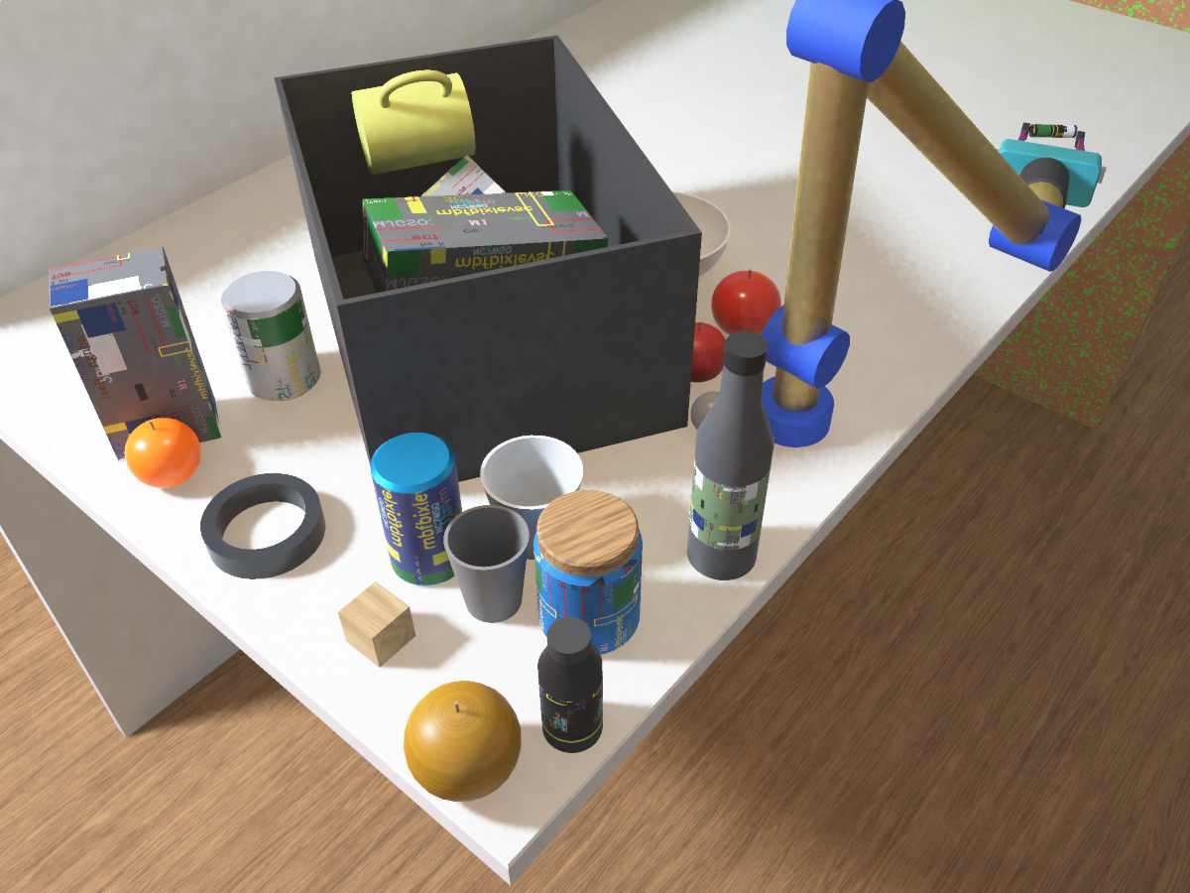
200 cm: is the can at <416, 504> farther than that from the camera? no
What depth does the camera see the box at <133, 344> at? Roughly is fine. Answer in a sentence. From where the picture was taken, the box at <133, 344> is about 93 cm away.
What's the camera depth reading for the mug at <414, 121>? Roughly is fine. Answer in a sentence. The z-distance from the camera to the mug at <414, 121> is 104 cm.
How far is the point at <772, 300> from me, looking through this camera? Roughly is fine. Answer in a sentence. From where the picture was taken, the point at <772, 300> is about 109 cm away.
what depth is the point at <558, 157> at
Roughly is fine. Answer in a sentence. The point at <558, 157> has a depth from the camera of 125 cm.
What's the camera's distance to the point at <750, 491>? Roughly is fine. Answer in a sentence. As far as I can tell, the point at <750, 491> is 83 cm from the camera.
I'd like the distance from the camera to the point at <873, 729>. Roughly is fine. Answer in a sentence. The distance from the camera to the point at <873, 729> is 168 cm.
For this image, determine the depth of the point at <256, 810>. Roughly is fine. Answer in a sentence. From the lens, the point at <256, 810> is about 159 cm away.
